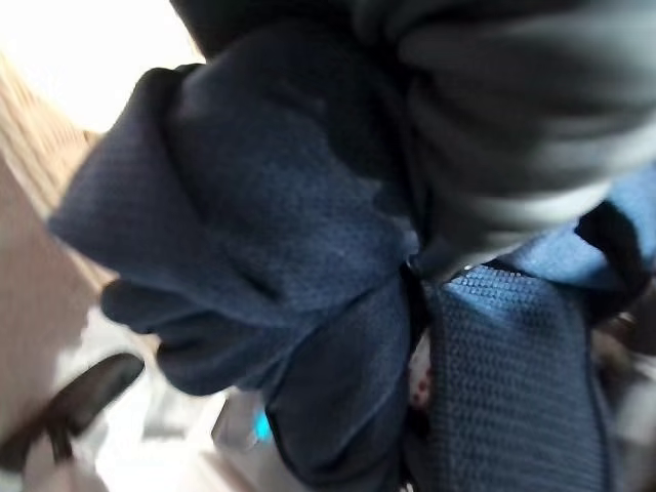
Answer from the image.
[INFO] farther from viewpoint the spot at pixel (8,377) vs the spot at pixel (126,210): spot at pixel (8,377)
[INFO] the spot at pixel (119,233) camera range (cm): 6.5
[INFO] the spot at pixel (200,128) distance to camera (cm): 6.1
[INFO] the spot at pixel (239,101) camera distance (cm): 6.2
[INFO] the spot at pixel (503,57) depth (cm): 4.6
